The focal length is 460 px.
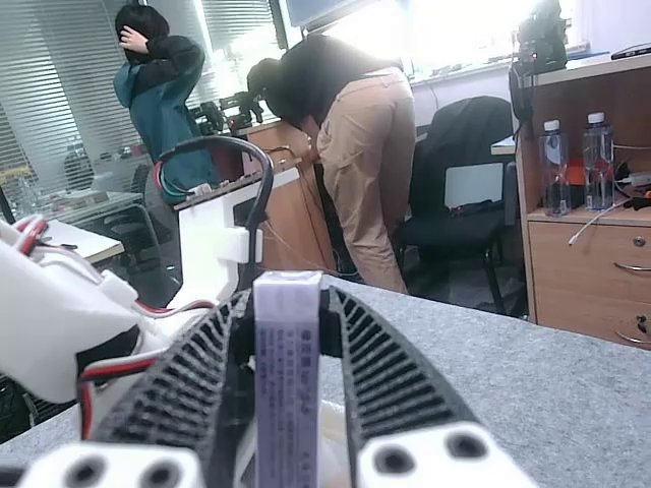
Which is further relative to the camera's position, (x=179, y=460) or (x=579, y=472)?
(x=579, y=472)

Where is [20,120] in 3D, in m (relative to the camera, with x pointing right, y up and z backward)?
(-1.566, 0.622, -2.427)

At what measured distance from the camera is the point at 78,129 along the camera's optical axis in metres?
2.561

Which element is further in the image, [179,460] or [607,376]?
[607,376]

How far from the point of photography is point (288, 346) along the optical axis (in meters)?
0.122

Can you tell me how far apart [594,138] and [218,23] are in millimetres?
2530

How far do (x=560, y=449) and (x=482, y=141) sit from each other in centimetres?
147.9

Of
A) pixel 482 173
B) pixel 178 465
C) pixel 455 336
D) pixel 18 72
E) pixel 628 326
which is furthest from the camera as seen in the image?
pixel 18 72

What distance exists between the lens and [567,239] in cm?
109.0

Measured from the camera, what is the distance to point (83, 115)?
2575 millimetres

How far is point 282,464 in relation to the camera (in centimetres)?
12.5

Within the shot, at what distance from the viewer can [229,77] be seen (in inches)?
117.48

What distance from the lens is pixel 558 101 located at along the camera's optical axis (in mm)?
1134

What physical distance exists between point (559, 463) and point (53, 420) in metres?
0.519

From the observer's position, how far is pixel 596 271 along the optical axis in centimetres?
107.0

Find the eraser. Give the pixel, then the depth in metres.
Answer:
[287, 377], 0.123 metres

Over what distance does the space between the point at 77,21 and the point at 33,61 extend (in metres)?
0.325

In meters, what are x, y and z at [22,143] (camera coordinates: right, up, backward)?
(-1.559, 0.501, -2.435)
